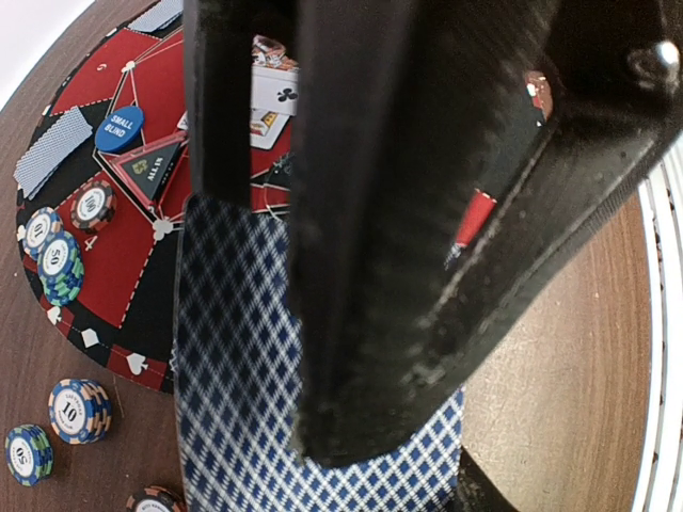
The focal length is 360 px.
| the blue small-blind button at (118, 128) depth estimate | 239 mm. |
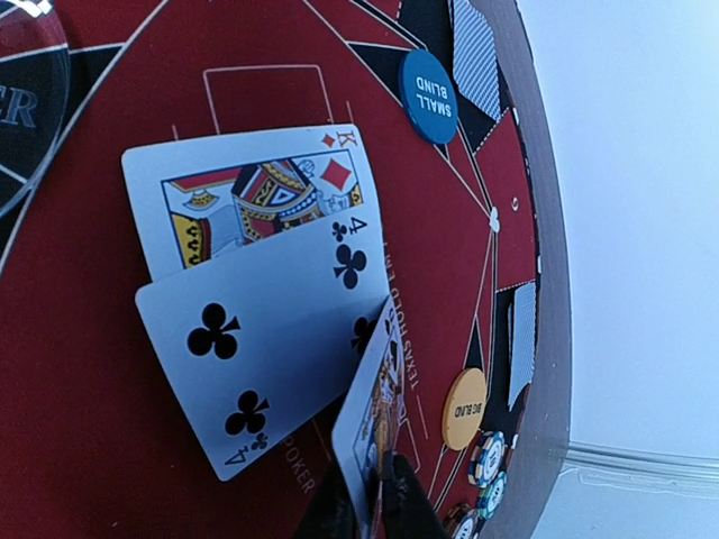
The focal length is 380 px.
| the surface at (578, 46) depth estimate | 320 mm. |
